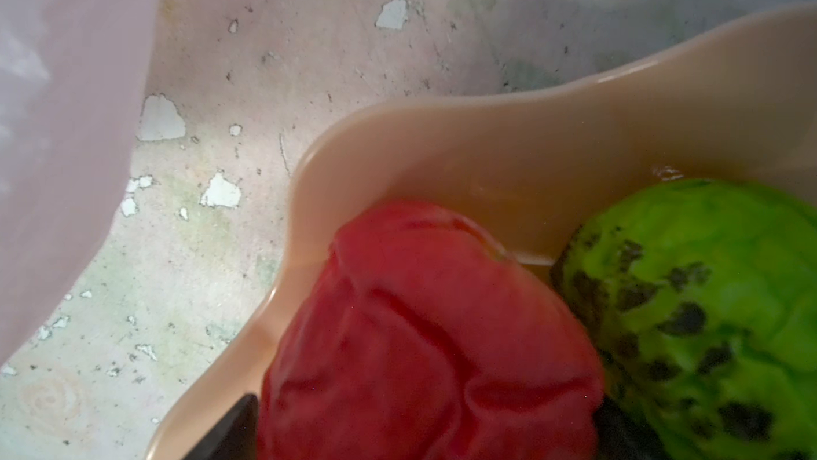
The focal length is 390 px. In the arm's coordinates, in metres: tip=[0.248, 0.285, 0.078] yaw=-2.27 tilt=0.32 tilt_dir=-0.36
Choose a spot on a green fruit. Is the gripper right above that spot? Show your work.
Green fruit: pixel (770, 342)
Spot straight below the gripper: (428, 287)
Offset right in the image ≈ 0.067 m
Offset up in the image ≈ 0.028 m, after correcting for the viewing angle (in raw pixels, the point is below the landing spot)
Image right, in the arm's axes = (cos(yaw), sin(yaw)) = (cos(-2.27), sin(-2.27)) = (-0.644, -0.765)
Image up, in the arm's axes = (-sin(yaw), cos(yaw)) = (0.765, -0.644)
Move = offset right × image right + offset up × image up = 0.067 × (-0.644, -0.765) + 0.028 × (0.765, -0.644) = (-0.022, -0.069) m
Goal = tip + move = (0.248, 0.285) + (-0.022, -0.069) = (0.226, 0.216) m
Distance to move = √((-0.022)² + (-0.069)²) = 0.072 m
Lined up (within 0.02 m)? 0.072 ≥ 0.02, so no
